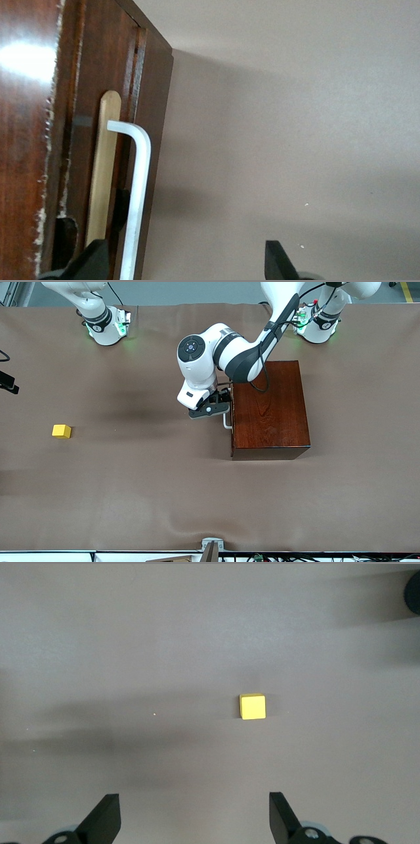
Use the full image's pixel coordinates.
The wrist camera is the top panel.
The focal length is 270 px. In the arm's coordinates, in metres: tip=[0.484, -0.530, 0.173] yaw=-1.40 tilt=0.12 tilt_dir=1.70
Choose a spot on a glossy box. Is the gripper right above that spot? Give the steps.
Glossy box: pixel (21, 61)
Spot straight below the gripper: (211, 189)
Gap right in the image ≈ -0.077 m
Gap up in the image ≈ 0.113 m
Image right, in the arm's axes = (cos(yaw), sin(yaw)) = (cos(-1.40), sin(-1.40)) = (0.170, -0.985)
Image up, in the arm's axes = (-sin(yaw), cos(yaw)) = (0.985, 0.170)
Move = gap right × image right + gap up × image up = -0.077 × (0.170, -0.985) + 0.113 × (0.985, 0.170) = (0.098, 0.095) m
New position = tip + move = (0.484, -0.530) + (0.098, 0.095) = (0.582, -0.435) m
Distance to move = √(0.098² + 0.095²) = 0.136 m
Lined up (within 0.02 m)? 0.136 ≥ 0.02, so no
